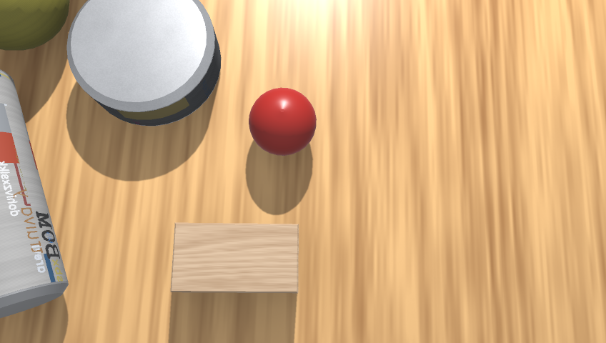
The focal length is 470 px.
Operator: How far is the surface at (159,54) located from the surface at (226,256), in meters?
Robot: 0.12
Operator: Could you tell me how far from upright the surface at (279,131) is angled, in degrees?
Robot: 55
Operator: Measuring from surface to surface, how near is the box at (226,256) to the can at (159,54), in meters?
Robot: 0.06
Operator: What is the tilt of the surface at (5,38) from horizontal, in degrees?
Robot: 81
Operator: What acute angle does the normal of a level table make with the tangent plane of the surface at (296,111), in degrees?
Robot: 66
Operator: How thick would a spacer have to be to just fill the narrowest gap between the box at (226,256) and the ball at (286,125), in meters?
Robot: 0.04
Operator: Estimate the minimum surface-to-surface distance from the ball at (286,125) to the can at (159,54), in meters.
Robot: 0.03
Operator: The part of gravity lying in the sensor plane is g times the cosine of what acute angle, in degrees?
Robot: 78
